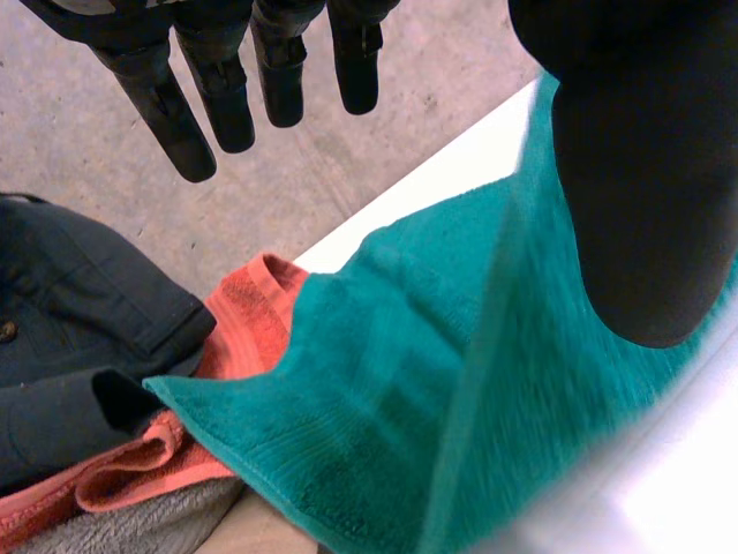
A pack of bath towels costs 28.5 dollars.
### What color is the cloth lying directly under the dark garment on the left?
Red-orange

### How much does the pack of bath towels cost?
The pack of bath towels costs 28.5 dollars.

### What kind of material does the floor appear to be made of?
Bare concrete

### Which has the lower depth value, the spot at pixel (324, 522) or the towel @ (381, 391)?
the spot at pixel (324, 522)

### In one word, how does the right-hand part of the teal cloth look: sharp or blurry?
Blurry

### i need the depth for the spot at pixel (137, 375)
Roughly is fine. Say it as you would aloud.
twenty-nine centimetres

